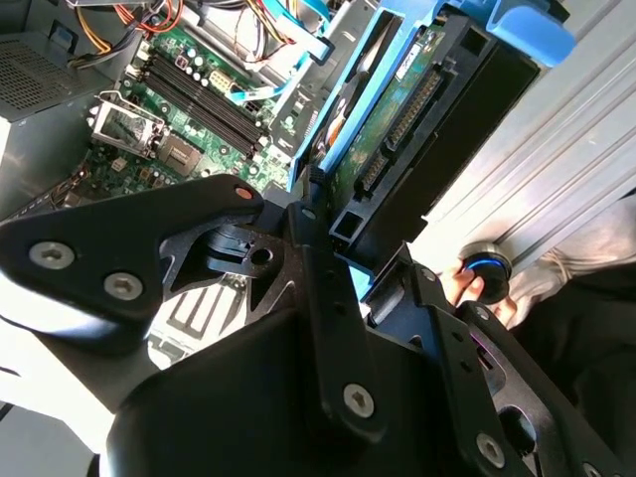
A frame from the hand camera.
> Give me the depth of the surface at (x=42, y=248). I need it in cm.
6.6
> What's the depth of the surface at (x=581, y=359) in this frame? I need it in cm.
63.0
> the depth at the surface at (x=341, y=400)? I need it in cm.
6.4
